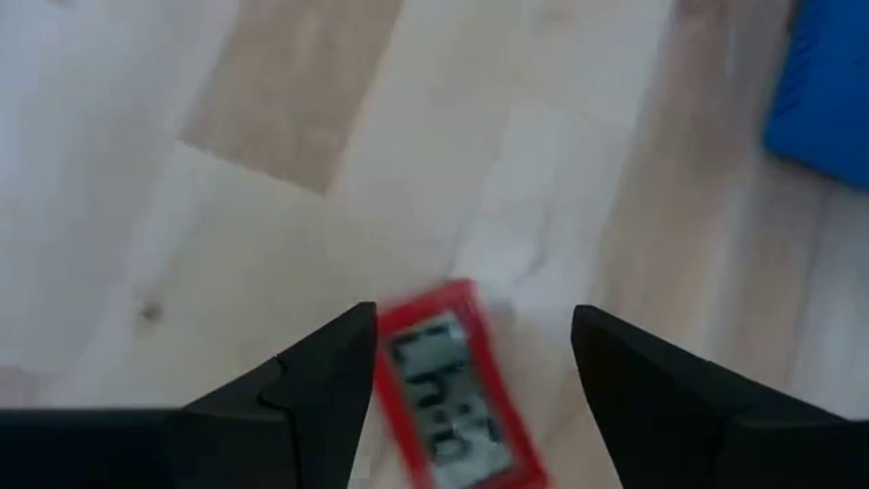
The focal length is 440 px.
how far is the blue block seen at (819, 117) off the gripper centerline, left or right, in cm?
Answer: right by 11.0
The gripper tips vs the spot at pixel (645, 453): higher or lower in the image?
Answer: higher
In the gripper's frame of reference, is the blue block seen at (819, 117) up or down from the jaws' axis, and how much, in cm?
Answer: up by 4.5
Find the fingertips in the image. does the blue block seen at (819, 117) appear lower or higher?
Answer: higher
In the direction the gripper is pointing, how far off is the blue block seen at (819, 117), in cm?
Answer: 4.7
